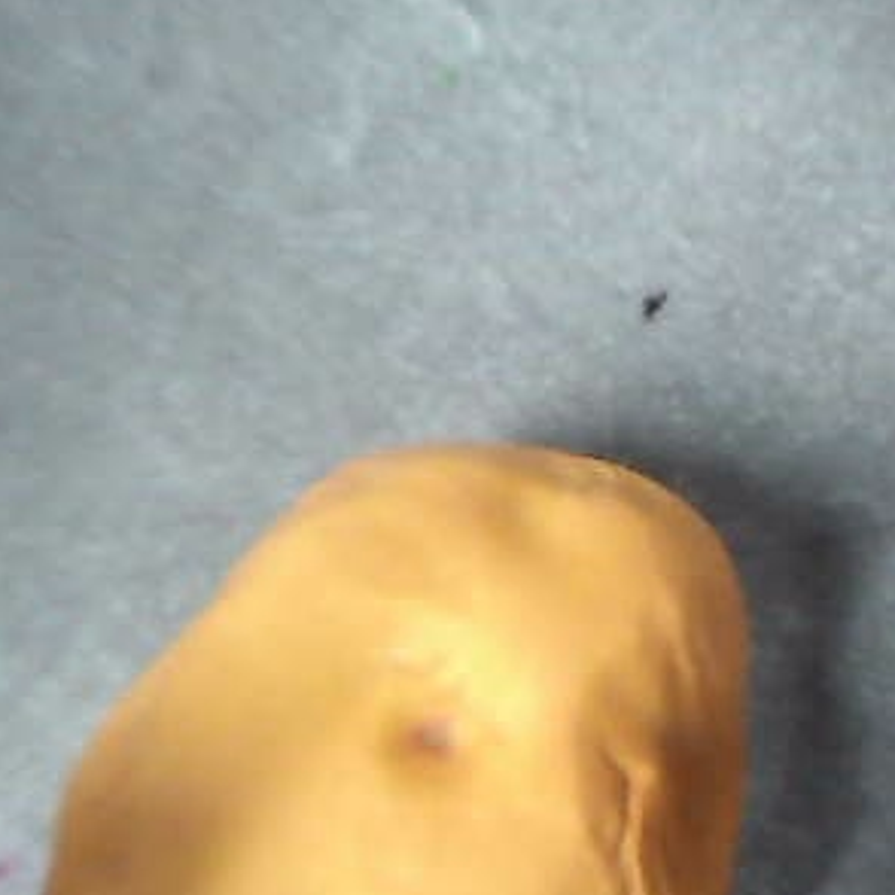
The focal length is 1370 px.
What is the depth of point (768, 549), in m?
0.168
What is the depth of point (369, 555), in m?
0.122
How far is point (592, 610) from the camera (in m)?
0.118
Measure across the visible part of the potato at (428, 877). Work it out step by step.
True size: about 6.1 cm
Opposite edges: (53, 869), (726, 884)
Apparent size = sqrt((726 - 53)^2 + (884 - 869)^2) = 673 px
